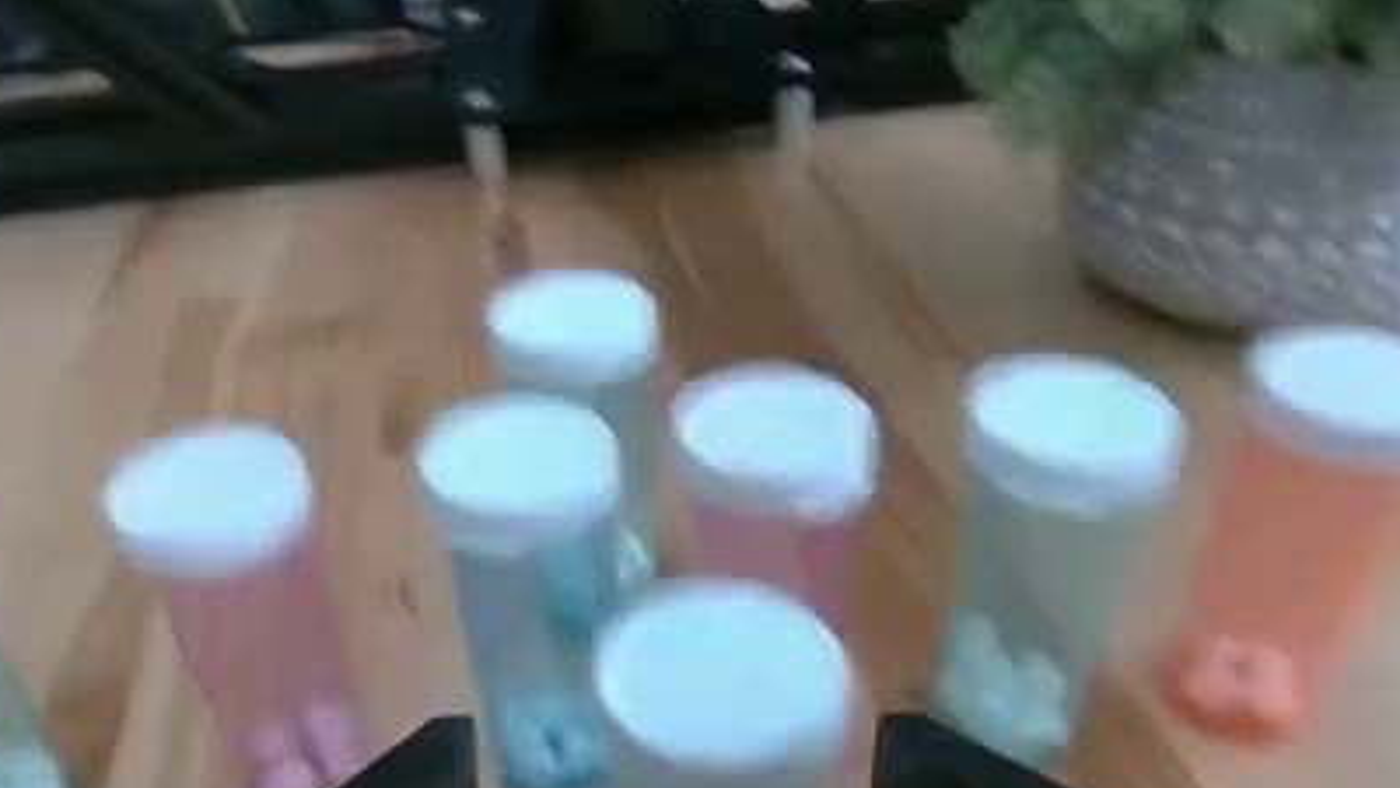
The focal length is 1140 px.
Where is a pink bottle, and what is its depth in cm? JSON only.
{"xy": [1359, 429], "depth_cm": 14.5}
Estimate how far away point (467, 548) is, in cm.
14.8
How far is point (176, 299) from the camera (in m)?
0.334
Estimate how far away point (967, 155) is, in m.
0.372
